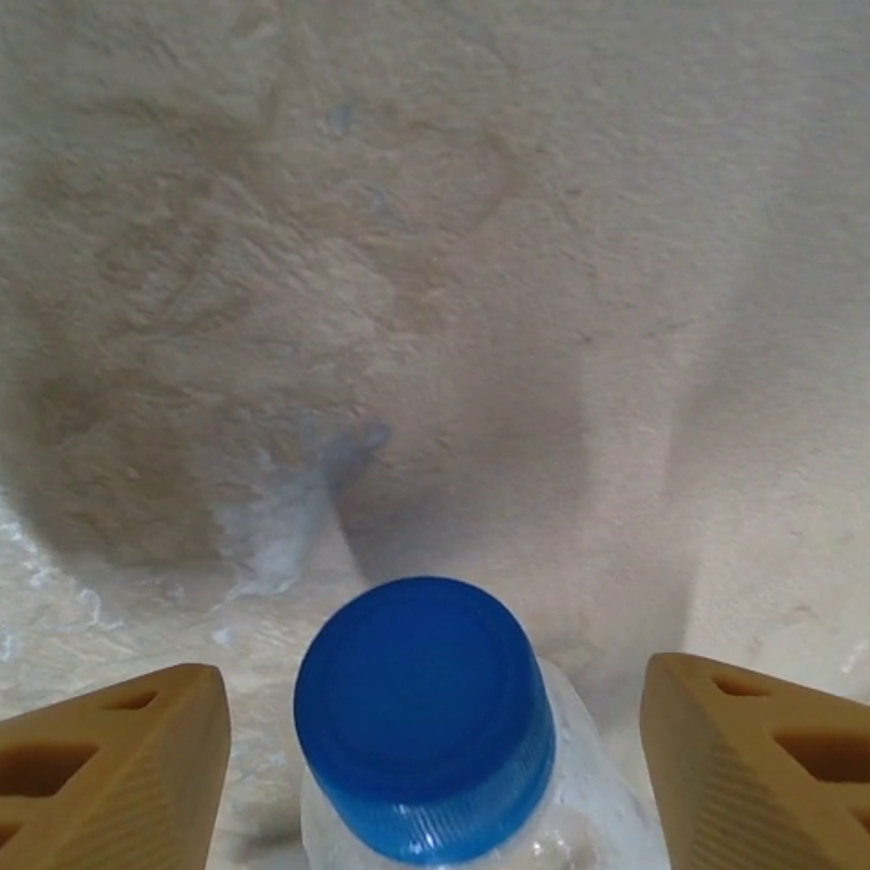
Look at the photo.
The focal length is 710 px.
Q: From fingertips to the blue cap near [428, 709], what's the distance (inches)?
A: I'd put it at 0.6 inches.
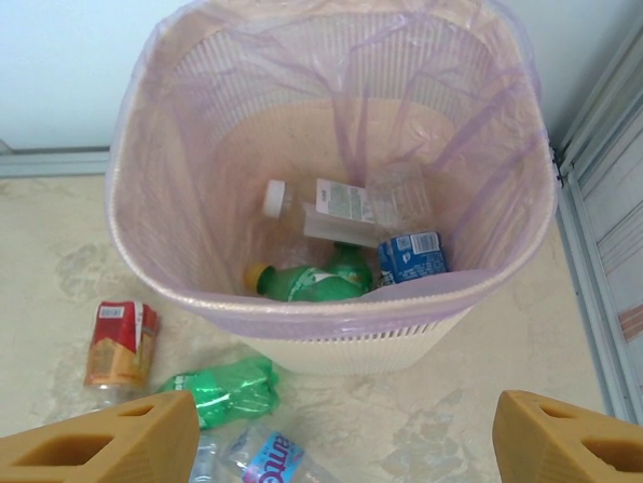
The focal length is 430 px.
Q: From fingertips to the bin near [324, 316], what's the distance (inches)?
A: I'd put it at 4.3 inches.
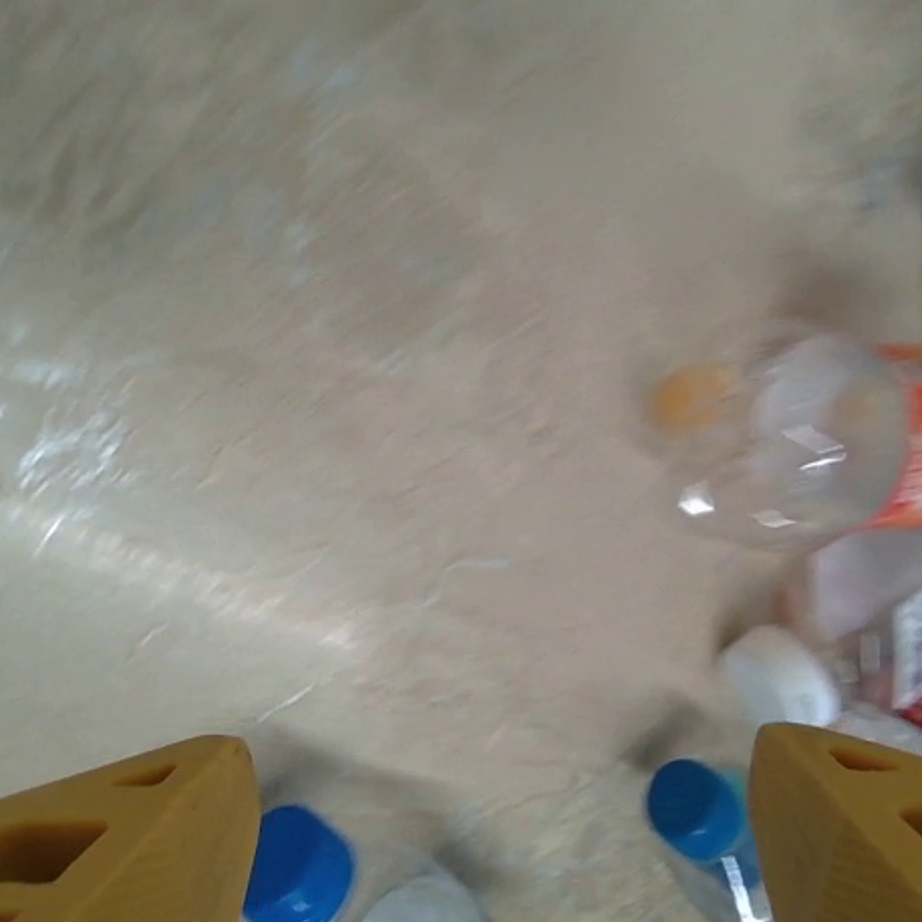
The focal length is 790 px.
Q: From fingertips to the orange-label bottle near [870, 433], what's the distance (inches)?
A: I'd put it at 6.4 inches.
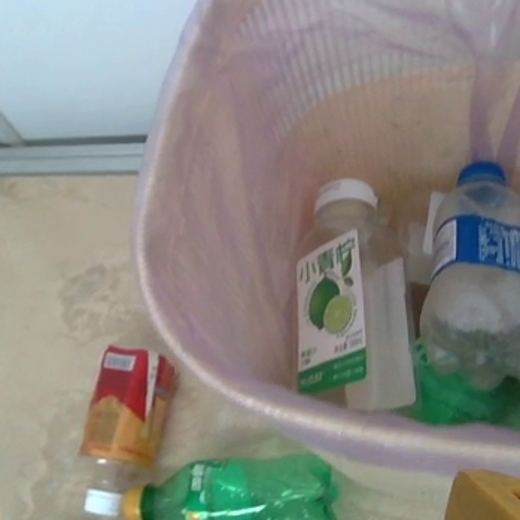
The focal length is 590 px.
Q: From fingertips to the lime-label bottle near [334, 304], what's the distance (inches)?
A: I'd put it at 10.2 inches.
